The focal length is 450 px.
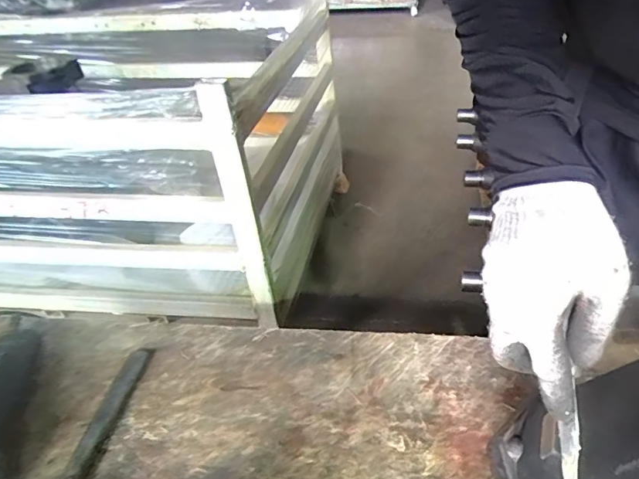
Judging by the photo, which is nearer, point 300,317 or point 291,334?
point 291,334

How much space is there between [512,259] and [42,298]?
4.511 ft

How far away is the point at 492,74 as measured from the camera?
12.24 inches

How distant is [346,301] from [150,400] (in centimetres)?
79.7

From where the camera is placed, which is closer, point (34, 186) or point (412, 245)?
point (34, 186)

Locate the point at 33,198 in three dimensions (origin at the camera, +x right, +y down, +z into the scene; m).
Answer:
(-0.650, -0.093, 1.126)

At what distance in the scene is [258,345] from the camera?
2.109ft

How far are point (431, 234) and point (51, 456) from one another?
4.017 ft

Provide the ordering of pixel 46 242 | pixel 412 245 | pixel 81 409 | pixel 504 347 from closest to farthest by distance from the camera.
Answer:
1. pixel 504 347
2. pixel 81 409
3. pixel 46 242
4. pixel 412 245

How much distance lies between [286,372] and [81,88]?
153.0 centimetres

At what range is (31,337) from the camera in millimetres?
668

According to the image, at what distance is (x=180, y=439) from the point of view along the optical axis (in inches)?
21.70

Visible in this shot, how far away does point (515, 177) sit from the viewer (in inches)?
11.10

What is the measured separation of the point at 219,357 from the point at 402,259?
946mm

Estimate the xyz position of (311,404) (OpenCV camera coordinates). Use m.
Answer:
(-0.007, 0.203, 0.560)

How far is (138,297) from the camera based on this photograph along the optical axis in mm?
1185

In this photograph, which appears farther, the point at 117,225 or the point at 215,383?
the point at 117,225

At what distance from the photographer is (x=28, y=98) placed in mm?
923

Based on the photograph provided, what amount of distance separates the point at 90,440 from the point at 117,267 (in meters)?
0.709

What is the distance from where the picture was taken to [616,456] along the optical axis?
28.0cm

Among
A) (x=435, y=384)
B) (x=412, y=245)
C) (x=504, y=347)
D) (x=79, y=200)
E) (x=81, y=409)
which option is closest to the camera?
(x=504, y=347)

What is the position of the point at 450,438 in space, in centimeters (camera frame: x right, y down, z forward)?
(15.0, 22.6, 49.8)

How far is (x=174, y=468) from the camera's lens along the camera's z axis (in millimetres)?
524
